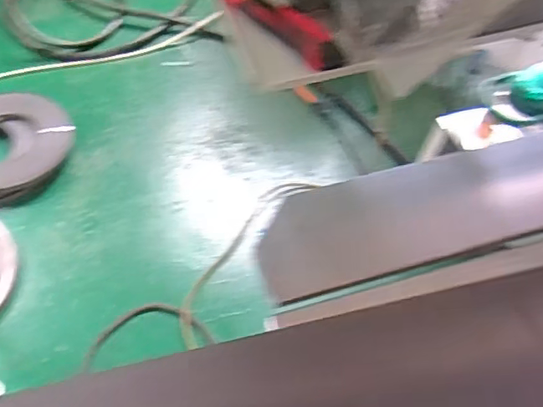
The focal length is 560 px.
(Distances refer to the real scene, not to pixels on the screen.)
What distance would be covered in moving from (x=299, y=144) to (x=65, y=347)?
0.946 meters

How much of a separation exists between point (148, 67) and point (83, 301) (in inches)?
35.29

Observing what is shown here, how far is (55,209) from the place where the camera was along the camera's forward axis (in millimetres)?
1684

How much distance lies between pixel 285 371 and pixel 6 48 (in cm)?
193.3

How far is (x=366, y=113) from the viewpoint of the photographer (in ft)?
6.042

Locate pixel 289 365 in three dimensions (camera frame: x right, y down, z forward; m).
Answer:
(0.015, 0.143, 0.500)

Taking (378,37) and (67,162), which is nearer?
(378,37)

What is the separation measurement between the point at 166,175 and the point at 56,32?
74.3 cm

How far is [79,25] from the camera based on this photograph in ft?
6.662

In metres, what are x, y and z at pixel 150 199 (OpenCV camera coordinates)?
(-0.377, -0.012, 1.714)

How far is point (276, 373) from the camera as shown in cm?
50.0

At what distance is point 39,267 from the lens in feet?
4.965

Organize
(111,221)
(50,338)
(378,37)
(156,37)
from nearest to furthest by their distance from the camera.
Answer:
(378,37), (50,338), (111,221), (156,37)

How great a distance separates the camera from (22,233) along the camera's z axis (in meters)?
1.608

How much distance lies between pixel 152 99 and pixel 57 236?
591mm

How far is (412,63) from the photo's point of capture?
490 millimetres

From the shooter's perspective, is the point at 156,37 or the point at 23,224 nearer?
the point at 23,224

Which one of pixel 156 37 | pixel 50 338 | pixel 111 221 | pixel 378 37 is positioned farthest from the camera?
pixel 156 37

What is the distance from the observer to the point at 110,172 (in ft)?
5.829

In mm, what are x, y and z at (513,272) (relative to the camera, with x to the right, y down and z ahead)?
(224, 66, 558)

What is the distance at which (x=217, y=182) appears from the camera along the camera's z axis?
168.9cm

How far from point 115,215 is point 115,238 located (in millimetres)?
103

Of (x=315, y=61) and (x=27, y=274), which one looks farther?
(x=27, y=274)
